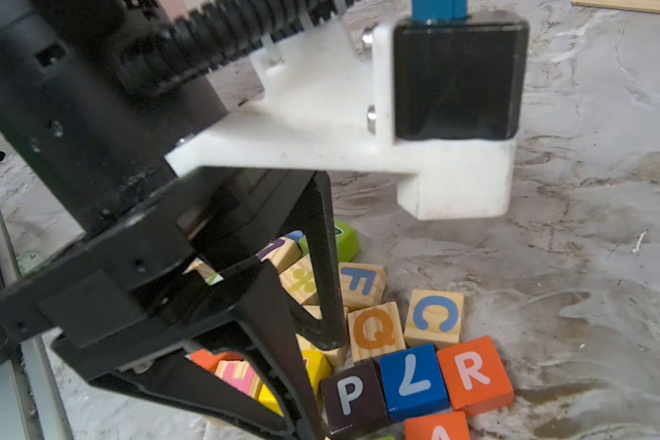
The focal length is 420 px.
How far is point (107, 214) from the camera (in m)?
0.115
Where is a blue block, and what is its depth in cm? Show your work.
Location: (411, 377)
Edges: (383, 390), (442, 375)
Apparent span = √((442 - 383)² + (390 - 375)²) = 61 px
True span ≈ 3.0 cm
Depth = focal length · true span / apparent span = 420 · 3.0 / 61 = 20.7 cm
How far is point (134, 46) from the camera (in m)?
0.104
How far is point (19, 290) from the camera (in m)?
0.103
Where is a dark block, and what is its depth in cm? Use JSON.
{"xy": [352, 395], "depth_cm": 21.4}
